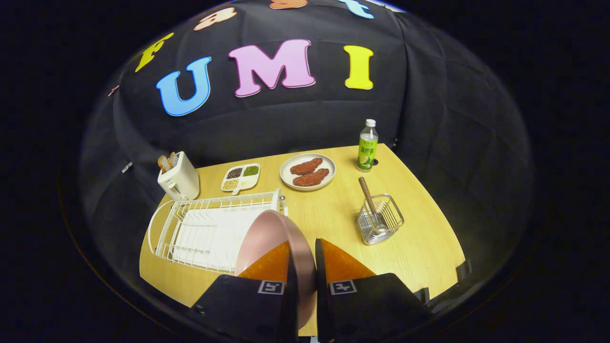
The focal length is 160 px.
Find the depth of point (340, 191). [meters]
Roughly 0.483 meters.
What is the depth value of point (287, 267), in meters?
Roughly 0.090 meters.
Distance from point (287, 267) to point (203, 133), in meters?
Roughly 0.766 meters.
